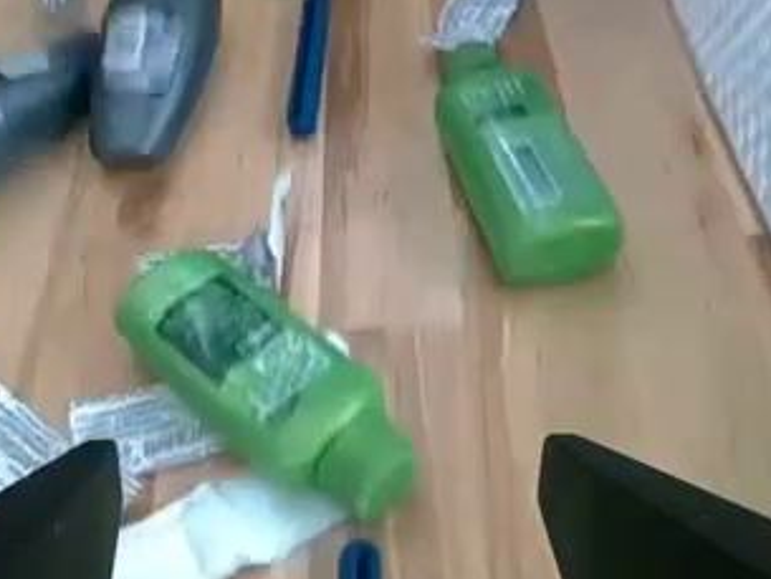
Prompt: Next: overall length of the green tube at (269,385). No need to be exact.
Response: Maybe 10 centimeters.

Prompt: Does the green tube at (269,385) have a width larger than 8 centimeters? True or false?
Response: False

